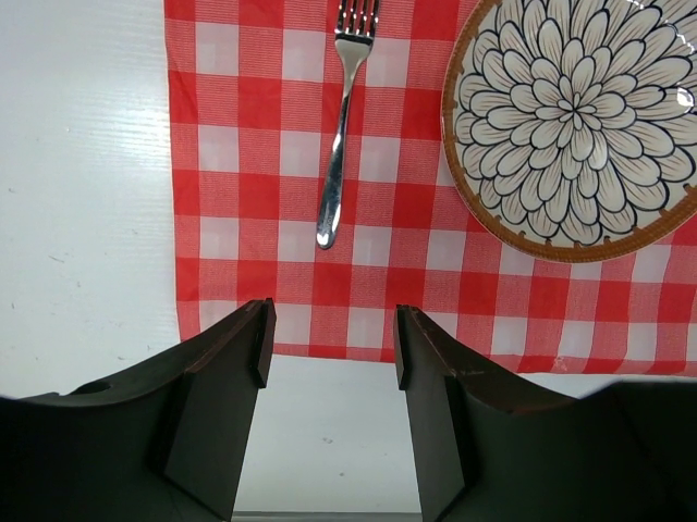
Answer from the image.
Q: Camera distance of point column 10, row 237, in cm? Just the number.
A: 31.9
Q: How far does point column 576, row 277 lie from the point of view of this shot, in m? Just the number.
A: 0.333
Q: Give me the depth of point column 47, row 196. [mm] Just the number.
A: 311
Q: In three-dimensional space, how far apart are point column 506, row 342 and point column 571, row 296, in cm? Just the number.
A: 6.2
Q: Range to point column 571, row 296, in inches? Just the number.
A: 13.2
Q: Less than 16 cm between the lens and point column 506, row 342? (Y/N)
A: N
